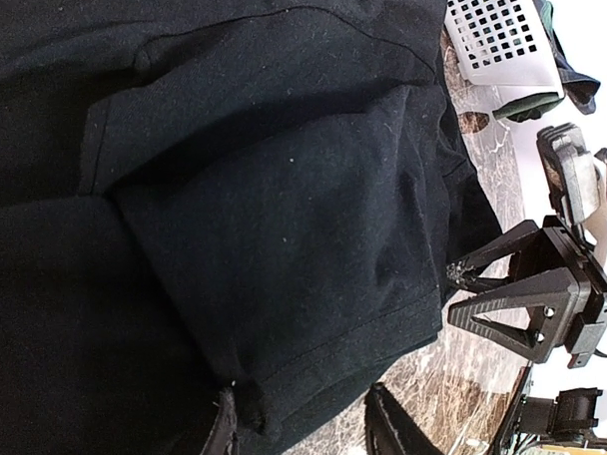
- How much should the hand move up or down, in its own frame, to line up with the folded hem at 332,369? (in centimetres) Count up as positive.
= -2.0
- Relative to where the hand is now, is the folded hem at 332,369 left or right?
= right
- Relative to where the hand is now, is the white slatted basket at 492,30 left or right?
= right
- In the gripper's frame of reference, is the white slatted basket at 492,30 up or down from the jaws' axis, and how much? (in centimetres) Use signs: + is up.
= 15.2
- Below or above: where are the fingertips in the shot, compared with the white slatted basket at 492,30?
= below
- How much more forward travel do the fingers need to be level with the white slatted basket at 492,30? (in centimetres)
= 25.7
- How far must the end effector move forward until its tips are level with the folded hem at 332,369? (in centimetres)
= 3.0
